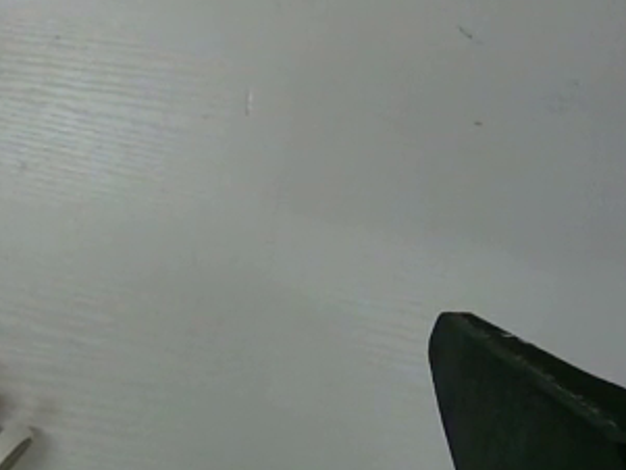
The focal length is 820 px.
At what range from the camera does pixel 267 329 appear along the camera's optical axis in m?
0.32

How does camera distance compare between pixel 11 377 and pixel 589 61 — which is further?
pixel 589 61

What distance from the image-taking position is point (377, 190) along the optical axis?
13.08 inches

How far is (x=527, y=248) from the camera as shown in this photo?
33.3cm

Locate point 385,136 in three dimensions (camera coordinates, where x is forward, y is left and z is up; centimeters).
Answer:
(33.5, -2.8, 4.0)

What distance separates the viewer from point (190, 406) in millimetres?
319

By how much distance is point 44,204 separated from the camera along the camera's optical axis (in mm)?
324

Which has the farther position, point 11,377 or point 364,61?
point 364,61

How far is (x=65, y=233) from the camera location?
1.059 ft

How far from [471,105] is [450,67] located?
0.057 feet

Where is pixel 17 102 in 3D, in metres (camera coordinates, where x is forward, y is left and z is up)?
(0.327, 0.123, 0.055)

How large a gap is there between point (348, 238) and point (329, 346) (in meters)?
0.04

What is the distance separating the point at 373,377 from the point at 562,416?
0.741 feet

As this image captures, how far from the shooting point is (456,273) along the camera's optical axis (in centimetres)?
33.1

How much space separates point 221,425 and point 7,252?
111mm

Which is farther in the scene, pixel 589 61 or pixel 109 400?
pixel 589 61

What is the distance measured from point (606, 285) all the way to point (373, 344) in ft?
0.30

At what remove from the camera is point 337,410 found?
0.32 m

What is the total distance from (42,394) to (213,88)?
0.463 feet

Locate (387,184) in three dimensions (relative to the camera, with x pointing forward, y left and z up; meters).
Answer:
(0.333, -0.029, 0.020)

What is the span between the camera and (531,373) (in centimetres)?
11.2
